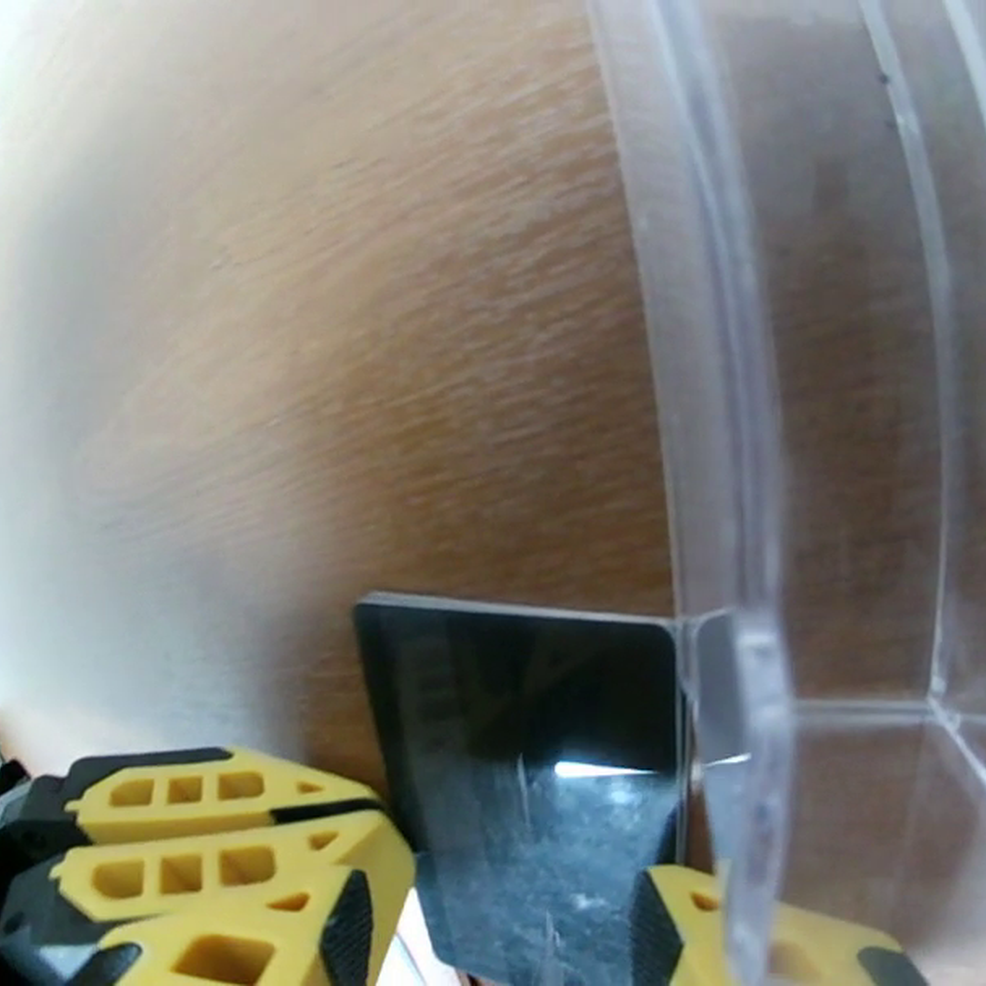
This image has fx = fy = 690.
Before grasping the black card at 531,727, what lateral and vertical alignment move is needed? 0.0 inches to the left and 0.7 inches up
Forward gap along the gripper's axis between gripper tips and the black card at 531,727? about 0.6 inches
